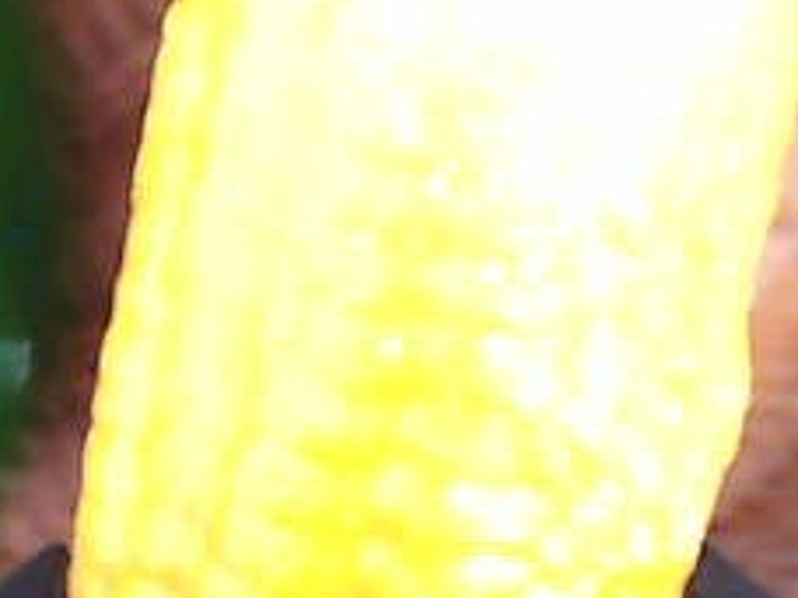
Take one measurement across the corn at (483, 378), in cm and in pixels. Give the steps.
Real size ≈ 4.3 cm
Edges: (114, 313), (745, 425)
Apparent size = sqrt((745 - 114)^2 + (425 - 313)^2) = 641 px
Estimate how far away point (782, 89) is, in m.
0.104
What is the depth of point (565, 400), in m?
0.095
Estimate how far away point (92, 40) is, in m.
0.199
